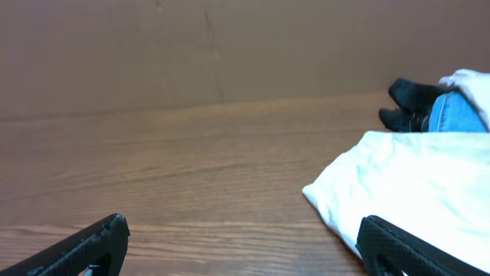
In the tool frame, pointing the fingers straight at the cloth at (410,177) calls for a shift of 20 cm right and 9 cm down.
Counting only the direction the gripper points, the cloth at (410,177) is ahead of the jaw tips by 18 cm.
